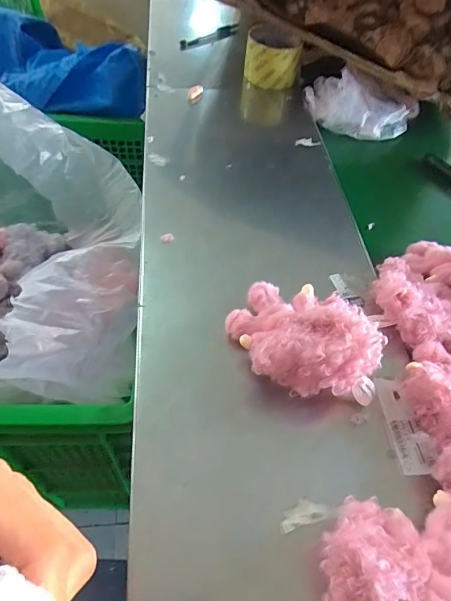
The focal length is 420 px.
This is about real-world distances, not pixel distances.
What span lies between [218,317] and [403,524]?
0.213 meters

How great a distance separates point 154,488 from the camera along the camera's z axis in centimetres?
29.1

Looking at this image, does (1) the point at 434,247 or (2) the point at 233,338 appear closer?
(2) the point at 233,338

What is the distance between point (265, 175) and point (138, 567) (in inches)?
16.76

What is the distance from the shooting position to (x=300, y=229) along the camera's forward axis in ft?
1.549

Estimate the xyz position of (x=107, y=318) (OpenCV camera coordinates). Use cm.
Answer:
(-11.3, 1.7, 40.2)

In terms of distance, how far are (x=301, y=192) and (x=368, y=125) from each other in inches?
7.83

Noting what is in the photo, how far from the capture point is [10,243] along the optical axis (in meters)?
0.621

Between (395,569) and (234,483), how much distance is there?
11.4 centimetres

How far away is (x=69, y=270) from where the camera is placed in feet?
1.356

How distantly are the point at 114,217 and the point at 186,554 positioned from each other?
0.420 meters

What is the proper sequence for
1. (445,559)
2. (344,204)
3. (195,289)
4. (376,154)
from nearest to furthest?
(445,559) < (195,289) < (344,204) < (376,154)

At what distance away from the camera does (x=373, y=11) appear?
0.728m

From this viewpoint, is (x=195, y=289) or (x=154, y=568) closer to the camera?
(x=154, y=568)

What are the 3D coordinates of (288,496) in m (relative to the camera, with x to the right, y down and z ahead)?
(0.045, 0.139, 0.298)

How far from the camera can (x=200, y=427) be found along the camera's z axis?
1.065ft

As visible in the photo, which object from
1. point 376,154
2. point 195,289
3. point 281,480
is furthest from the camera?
point 376,154

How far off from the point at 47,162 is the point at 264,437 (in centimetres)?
43.8

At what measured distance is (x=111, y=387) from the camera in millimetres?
491

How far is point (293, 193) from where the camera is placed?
1.645 feet

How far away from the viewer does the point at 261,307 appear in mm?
374

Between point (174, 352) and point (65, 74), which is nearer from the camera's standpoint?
point (174, 352)

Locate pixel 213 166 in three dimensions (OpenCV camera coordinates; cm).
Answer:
(-1.5, -16.7, 52.3)
